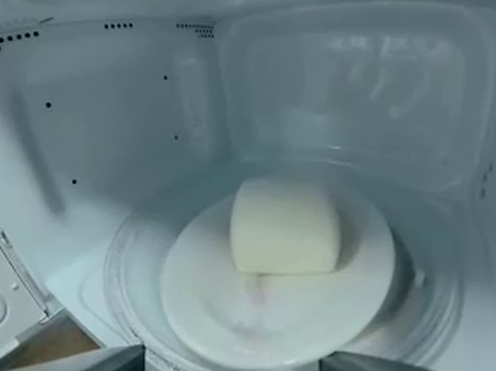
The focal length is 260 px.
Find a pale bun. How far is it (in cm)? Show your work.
Location: (286, 225)
Endpoints: (230, 227), (339, 227)
Span in the image = 339 − 230 = 109 px
Real span ≈ 5.8 cm
Depth = focal length × real span ÷ span in the image = 260 × 5.8 ÷ 109 = 13.8 cm
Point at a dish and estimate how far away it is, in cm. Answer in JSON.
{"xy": [205, 299], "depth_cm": 14.7}
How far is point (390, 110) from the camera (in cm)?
22.5
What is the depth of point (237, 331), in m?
0.129
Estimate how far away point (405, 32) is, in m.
0.178
